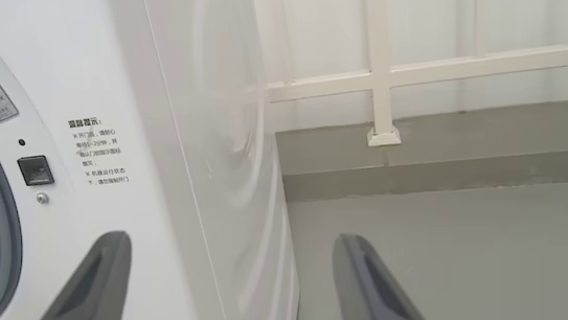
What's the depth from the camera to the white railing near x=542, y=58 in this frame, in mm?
About 1174 mm.
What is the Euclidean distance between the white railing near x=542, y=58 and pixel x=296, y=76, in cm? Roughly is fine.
About 52 cm.
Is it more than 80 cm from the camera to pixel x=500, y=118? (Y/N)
Y.
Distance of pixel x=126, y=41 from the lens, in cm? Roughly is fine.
About 29 cm.
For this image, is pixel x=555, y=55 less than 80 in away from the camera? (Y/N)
Y.
